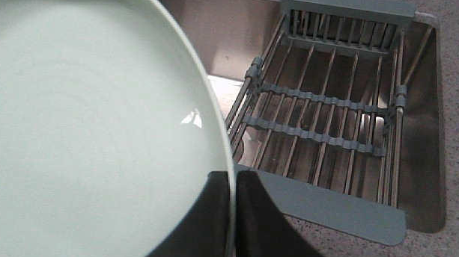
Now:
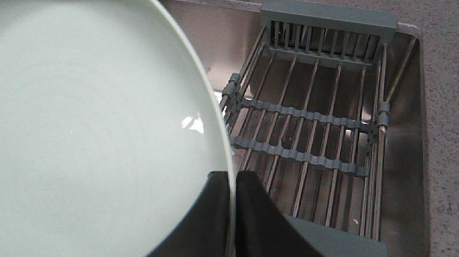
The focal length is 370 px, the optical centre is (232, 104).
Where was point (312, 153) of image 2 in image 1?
[330, 134]
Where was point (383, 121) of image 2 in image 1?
[401, 103]
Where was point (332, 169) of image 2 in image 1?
[349, 150]
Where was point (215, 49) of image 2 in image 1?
[234, 38]
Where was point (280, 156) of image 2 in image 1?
[299, 137]
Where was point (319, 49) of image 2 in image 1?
[336, 38]
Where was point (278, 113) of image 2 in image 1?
[296, 97]
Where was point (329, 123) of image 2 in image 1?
[347, 107]
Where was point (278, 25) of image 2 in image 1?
[297, 14]
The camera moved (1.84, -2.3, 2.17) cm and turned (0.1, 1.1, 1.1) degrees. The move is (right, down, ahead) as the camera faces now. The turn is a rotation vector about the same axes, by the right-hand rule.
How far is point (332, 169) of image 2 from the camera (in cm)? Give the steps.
In image 1: (349, 150)
Lens distortion: small
With the camera's turn undone = (349, 150) rotated by (-0.1, -1.1, -1.1) degrees = (342, 148)
Shift in y = 148 - 169 = -21 px
Pixels from centre = 148 - 104 = 44 px
Depth = (focal length * move down - pixels from centre * move ahead) / shift = (370 * (-2.3) - 44 * 2.17) / (-21) = (-851 - 95.48) / (-21) = -946.48 / (-21) = 45.1 cm
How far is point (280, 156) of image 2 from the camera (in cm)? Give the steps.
In image 1: (299, 137)
Lens distortion: small
With the camera's turn undone = (299, 137) rotated by (-0.1, -1.1, -1.1) degrees = (292, 136)
Shift in y = 136 - 156 = -20 px
Pixels from centre = 136 - 104 = 32 px
Depth = (focal length * move down - pixels from centre * move ahead) / shift = (370 * (-2.3) - 32 * 2.17) / (-20) = (-851 - 69.44) / (-20) = -920.44 / (-20) = 46.0 cm
